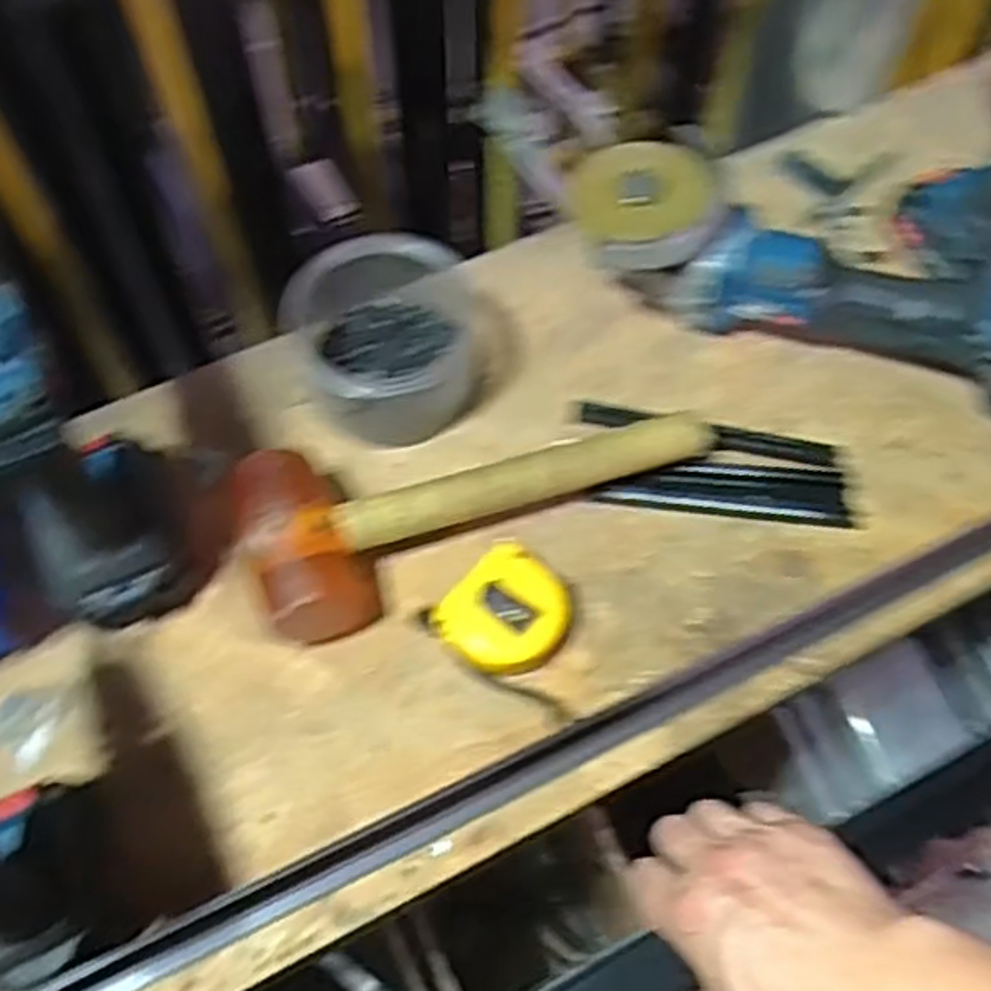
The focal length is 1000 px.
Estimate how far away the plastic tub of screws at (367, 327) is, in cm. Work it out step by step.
Endpoints: (379, 232), (379, 446)
True size ≈ 13.7 cm
Size in pixels = 446 - 232 = 214 px
Distance from the camera = focal length × true size / size in pixels = 1000 × 13.7 / 214 = 64.0 cm
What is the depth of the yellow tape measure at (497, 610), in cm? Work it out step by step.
Endpoints: (460, 658), (555, 571)
True size ≈ 7.5 cm
Size in pixels = √((555 - 460)² + (658 - 571)²) = 129 px
Distance from the camera = focal length × true size / size in pixels = 1000 × 7.5 / 129 = 58.1 cm
